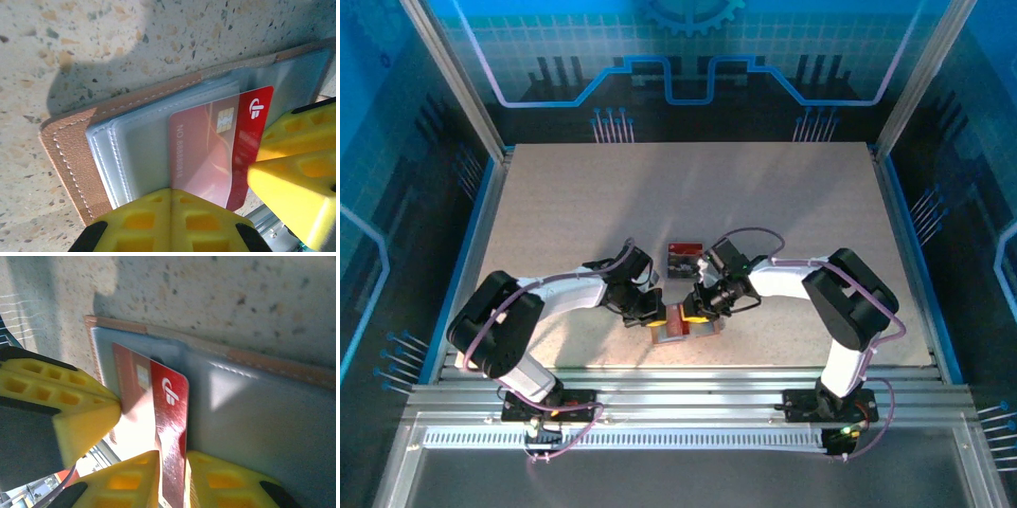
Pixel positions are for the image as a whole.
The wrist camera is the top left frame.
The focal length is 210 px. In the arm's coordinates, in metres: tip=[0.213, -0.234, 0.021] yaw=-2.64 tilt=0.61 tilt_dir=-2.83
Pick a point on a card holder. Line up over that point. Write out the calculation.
Card holder: pixel (68, 150)
Going straight down, the gripper lands at: (156, 183)
Error right in the image ≈ -0.032 m
Error up in the image ≈ 0.038 m
Image right, in the arm's axes = (cos(yaw), sin(yaw)) = (cos(-2.64), sin(-2.64)) = (-0.877, -0.481)
Image up, in the arm's axes = (-sin(yaw), cos(yaw)) = (0.481, -0.877)
Move = error right × image right + error up × image up = -0.032 × (-0.877, -0.481) + 0.038 × (0.481, -0.877) = (0.046, -0.018) m
Target = tip + move = (0.213, -0.234) + (0.046, -0.018) = (0.259, -0.252) m
Distance to move = √(0.046² + (-0.018)²) = 0.049 m
Lined up already (within 0.02 m)? 0.049 ≥ 0.02, so no
